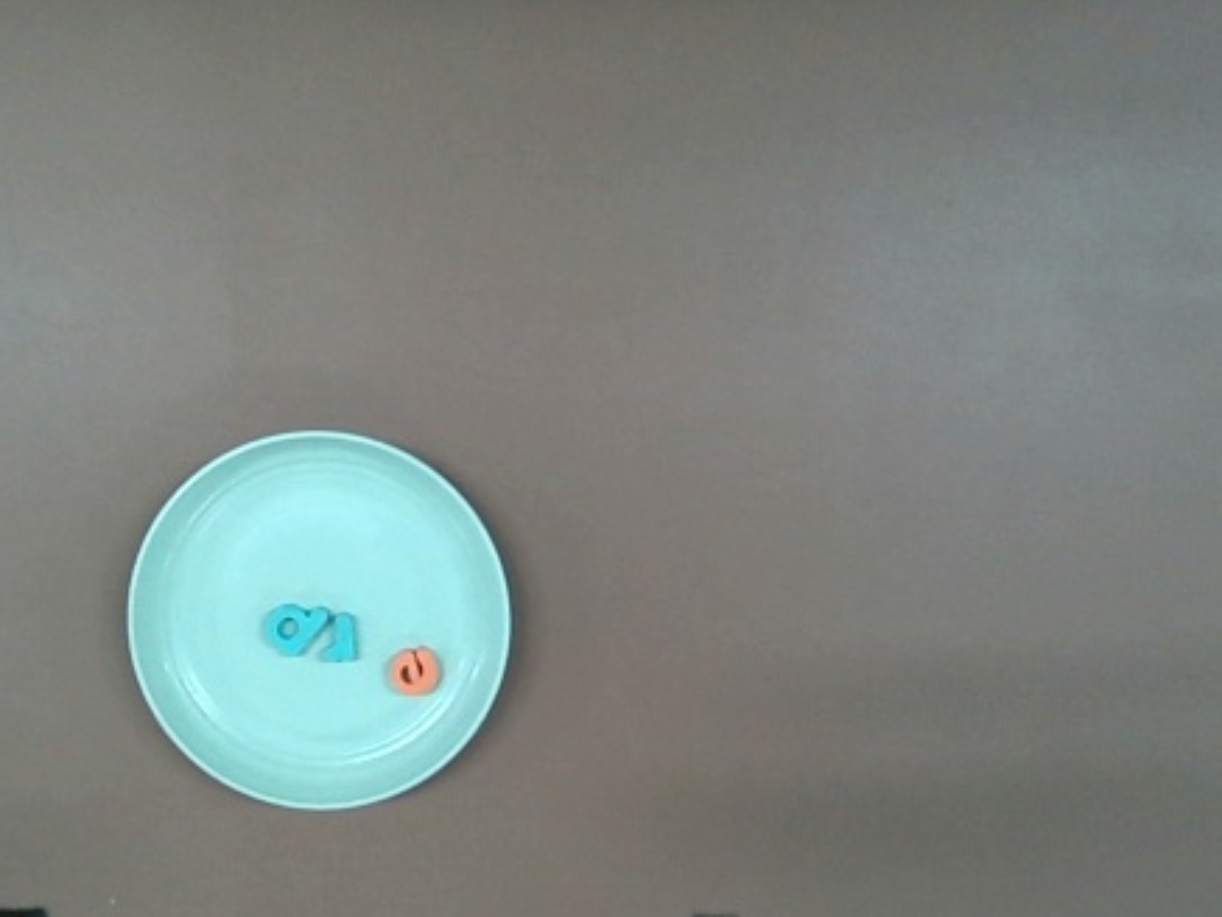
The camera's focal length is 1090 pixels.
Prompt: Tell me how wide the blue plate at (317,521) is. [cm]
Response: 20 centimetres

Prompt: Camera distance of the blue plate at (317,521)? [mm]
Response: 576 millimetres

